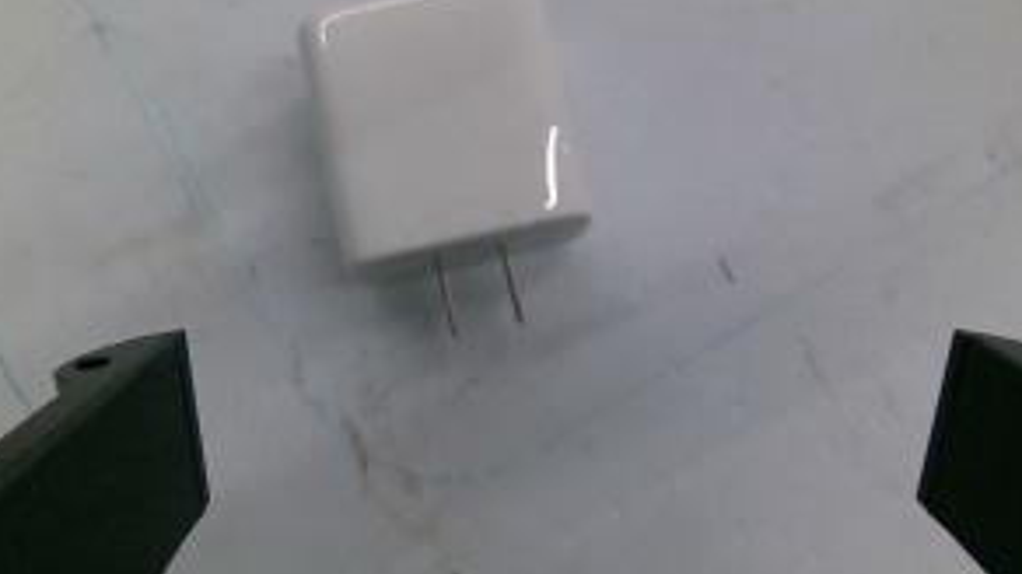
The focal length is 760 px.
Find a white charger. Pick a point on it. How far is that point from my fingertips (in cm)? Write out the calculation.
Where the fingertips would meet: pixel (562, 393), depth ≈ 11.2 cm
White charger: pixel (435, 75), depth ≈ 13.5 cm
Ahead = object depth - fingertip depth = 13.5 - 11.2 = 2.3 cm
Right of the fingertips ≈ -2.0 cm
Down from the fingertips ≈ -5.5 cm
Distance = √(ahead² + right² + down²) = √(2.3² + (-2.0)² + (-5.5)²) = 6.3 cm
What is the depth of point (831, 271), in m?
0.162
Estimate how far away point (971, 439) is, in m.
0.091
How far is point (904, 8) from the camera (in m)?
0.169
